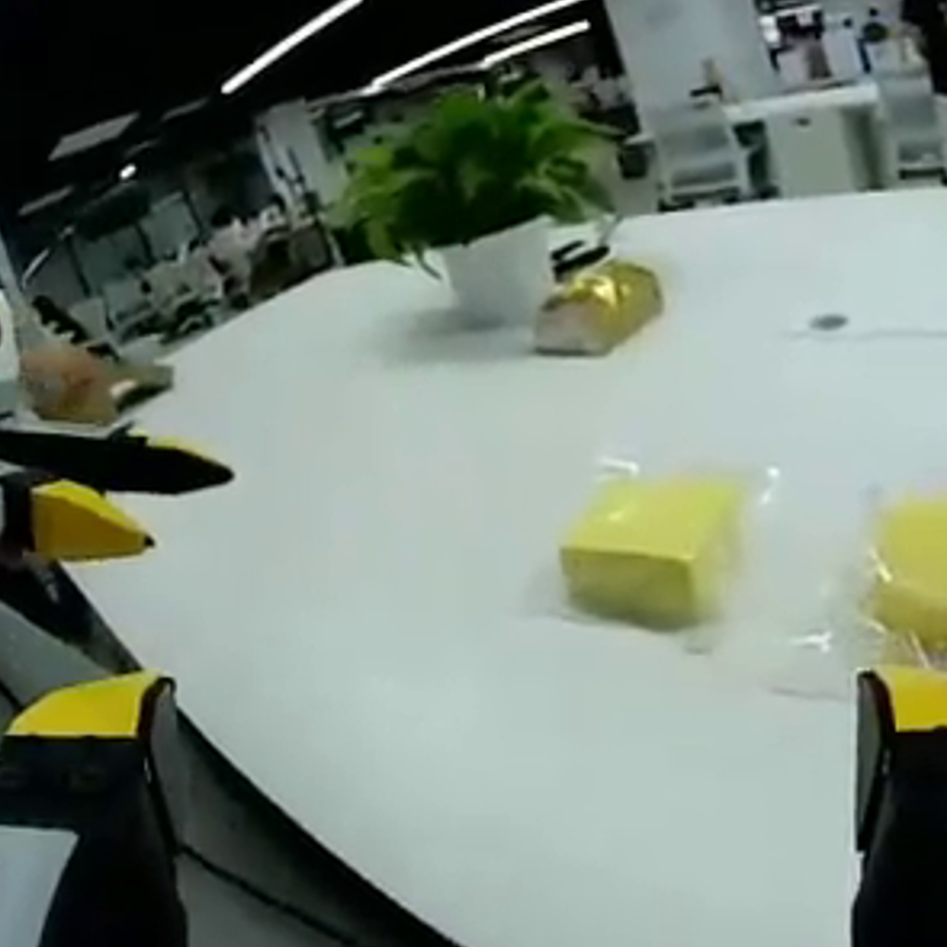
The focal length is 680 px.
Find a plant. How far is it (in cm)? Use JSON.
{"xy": [486, 191], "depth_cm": 83.4}
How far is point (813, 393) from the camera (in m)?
0.509
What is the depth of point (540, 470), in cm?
54.3
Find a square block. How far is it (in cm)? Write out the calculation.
Pixel: (656, 544)
Endpoints: (560, 552), (733, 552)
Size in pixels = 733 − 560 = 173 px
Real size ≈ 9.6 cm
Depth = focal length × real size / size in pixels = 680 × 9.6 / 173 = 37.7 cm
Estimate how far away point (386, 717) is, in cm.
33.6
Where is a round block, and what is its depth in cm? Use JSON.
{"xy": [945, 566], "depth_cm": 25.4}
